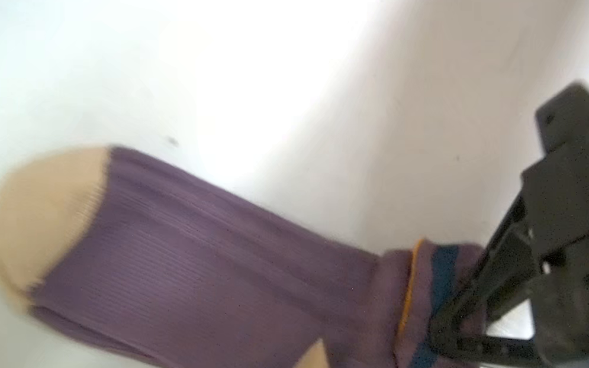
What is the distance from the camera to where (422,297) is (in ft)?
0.543

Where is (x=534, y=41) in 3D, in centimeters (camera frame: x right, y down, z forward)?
(14.8, -8.2, 22.8)

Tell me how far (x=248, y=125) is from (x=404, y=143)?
8.2cm

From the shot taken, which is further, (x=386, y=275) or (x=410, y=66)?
(x=410, y=66)

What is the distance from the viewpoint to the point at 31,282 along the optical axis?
0.621ft

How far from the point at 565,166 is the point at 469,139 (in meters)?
0.134

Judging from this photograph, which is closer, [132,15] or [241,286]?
[241,286]

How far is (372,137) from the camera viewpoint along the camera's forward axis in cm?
21.2

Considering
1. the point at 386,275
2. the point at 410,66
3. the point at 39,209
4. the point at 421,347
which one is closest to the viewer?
the point at 421,347

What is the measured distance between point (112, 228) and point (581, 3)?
0.295 metres

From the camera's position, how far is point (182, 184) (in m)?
0.206

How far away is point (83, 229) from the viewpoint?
19.4cm

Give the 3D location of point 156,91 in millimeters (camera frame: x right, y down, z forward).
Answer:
(-66, -42, 221)

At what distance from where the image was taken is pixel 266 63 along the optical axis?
225 mm

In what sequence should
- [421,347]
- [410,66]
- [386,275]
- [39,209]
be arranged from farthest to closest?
[410,66] > [39,209] > [386,275] > [421,347]

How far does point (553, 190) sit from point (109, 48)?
0.218 metres

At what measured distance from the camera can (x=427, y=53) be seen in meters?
0.226

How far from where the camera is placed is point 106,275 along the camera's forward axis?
0.185 metres

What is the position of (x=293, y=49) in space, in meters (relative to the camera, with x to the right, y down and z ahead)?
(0.002, -0.067, 0.227)

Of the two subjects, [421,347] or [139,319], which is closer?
[421,347]

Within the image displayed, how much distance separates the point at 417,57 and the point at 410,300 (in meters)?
0.131

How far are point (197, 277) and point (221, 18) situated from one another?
13.1 cm

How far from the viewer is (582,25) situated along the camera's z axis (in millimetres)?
231
